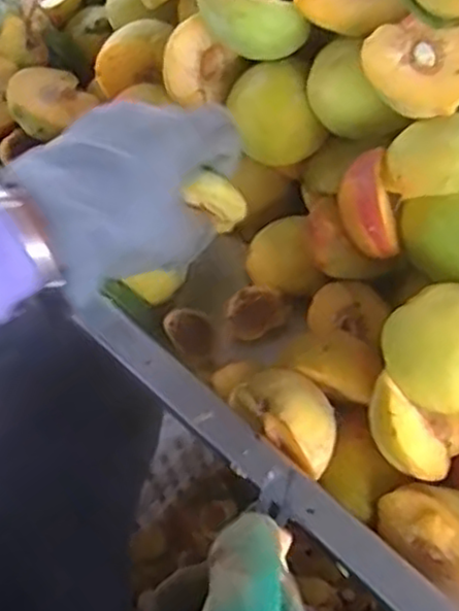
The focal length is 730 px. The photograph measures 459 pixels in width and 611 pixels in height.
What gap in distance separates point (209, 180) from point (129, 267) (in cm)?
7.0

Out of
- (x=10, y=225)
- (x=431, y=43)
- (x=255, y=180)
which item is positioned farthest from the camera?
(x=255, y=180)

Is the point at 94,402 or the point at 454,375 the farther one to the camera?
the point at 94,402

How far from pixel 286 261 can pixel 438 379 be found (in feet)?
0.46

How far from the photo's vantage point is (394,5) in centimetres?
39.2

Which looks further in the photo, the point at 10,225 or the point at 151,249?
the point at 151,249

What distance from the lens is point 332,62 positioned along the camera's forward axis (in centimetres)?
40.3

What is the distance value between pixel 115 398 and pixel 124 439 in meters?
0.03

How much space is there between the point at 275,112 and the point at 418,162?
0.10 meters

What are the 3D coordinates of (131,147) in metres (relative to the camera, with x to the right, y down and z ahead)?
(-0.049, -0.078, 0.361)

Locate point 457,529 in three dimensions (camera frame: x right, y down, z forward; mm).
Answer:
(105, 103, 335)

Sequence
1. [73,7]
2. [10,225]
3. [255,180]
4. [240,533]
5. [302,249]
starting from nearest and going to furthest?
[240,533] < [10,225] < [302,249] < [255,180] < [73,7]

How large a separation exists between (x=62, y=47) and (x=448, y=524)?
0.44m

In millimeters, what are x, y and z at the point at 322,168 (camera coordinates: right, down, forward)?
(57, -84, 444)

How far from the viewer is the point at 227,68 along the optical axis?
18.41 inches

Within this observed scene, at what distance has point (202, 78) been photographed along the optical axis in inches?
18.22

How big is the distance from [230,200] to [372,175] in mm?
82

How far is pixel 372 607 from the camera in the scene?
0.64 metres

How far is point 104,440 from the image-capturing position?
1.632ft

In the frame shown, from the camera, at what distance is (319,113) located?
41.5 cm

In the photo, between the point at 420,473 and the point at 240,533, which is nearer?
the point at 240,533

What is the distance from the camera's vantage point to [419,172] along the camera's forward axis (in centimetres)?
36.0

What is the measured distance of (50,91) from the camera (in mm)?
515
